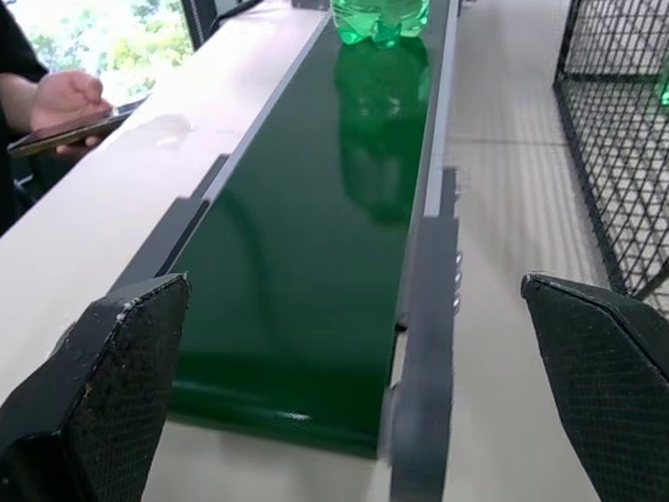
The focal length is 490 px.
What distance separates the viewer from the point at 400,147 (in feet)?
0.700

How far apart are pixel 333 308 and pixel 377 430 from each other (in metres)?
0.039

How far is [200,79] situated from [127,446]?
0.479 metres

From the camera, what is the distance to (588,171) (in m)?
0.308

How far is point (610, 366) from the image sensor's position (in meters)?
0.074

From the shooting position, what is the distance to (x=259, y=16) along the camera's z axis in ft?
1.983

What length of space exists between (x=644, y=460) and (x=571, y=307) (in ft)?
0.085

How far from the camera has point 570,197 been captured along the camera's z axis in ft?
0.951

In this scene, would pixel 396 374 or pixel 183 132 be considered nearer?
pixel 396 374

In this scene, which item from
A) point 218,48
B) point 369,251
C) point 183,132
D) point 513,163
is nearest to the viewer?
point 369,251

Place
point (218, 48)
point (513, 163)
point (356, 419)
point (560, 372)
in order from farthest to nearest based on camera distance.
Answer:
1. point (218, 48)
2. point (513, 163)
3. point (356, 419)
4. point (560, 372)

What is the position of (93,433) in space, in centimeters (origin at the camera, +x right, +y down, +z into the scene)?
(-3.0, 2.3, 5.9)

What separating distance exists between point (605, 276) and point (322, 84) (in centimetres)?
17.6

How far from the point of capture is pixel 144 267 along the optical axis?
0.536 feet

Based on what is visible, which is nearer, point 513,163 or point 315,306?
point 315,306

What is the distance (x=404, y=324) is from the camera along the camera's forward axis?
0.141 meters

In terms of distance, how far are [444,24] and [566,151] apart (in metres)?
0.116

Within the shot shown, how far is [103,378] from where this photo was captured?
0.202ft

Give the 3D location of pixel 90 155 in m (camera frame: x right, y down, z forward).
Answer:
(-0.199, -0.079, 0.390)

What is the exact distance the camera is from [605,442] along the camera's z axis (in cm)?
7.5

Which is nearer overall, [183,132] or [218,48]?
[183,132]

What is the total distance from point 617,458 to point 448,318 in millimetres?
67

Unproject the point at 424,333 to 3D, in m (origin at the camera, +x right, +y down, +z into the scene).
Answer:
(0.025, 0.023, 0.135)
